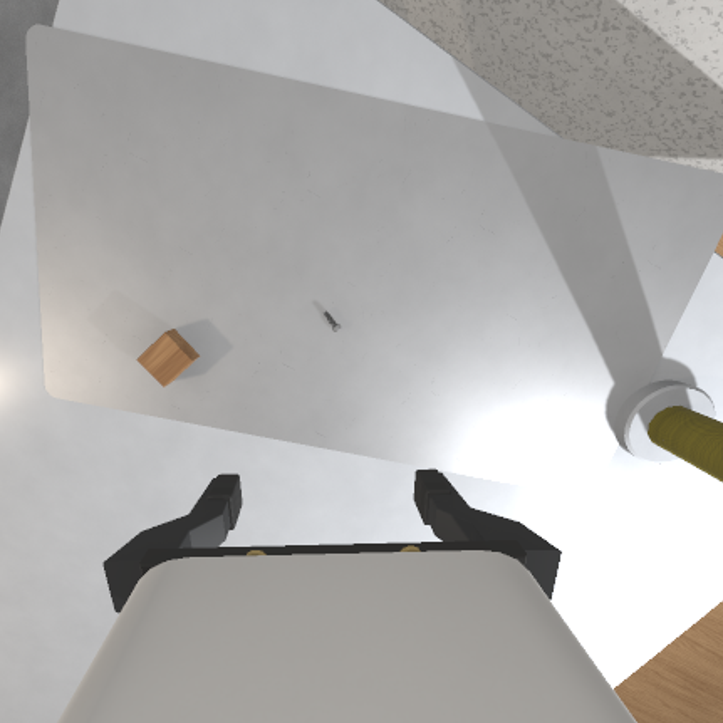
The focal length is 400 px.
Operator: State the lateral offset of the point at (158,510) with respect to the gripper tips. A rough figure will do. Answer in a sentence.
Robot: The side offset from the fingertips to the point at (158,510) works out to 20 cm to the left.
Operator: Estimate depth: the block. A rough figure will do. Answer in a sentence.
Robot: Relative to the camera, the block sits at a depth of 41 cm.
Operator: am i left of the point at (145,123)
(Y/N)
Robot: N.
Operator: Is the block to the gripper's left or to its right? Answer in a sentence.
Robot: To reach the block, the hand has to go left.
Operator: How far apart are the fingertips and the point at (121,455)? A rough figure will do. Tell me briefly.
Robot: Distance from the fingertips to the point at (121,455): 42 cm.
